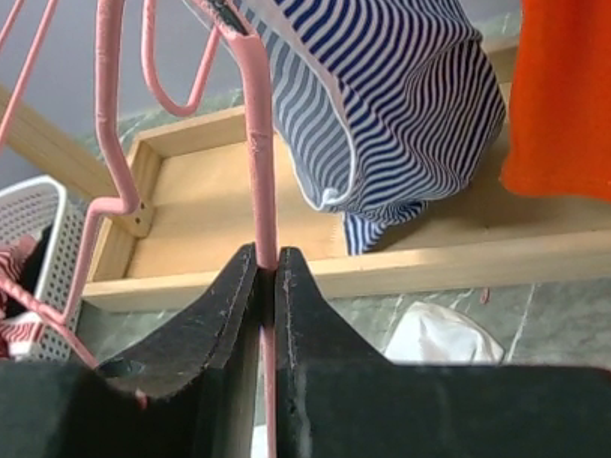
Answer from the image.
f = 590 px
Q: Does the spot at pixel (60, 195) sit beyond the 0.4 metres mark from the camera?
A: Yes.
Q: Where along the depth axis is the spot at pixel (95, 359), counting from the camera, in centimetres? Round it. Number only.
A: 68
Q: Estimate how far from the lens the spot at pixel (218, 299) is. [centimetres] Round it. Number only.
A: 11
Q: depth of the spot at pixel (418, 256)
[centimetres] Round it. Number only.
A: 49
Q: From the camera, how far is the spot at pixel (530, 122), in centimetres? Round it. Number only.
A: 31
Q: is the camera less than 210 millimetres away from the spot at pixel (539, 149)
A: No.
